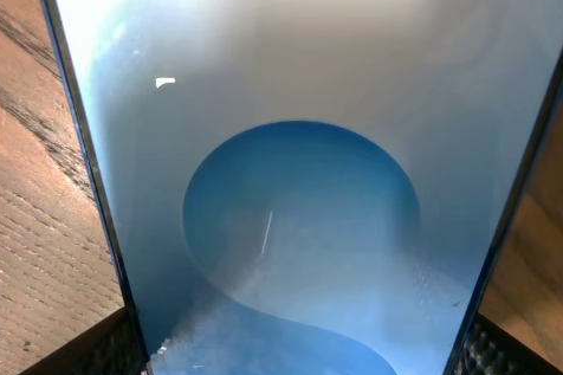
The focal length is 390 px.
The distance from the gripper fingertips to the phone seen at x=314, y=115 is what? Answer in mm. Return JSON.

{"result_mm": 57}

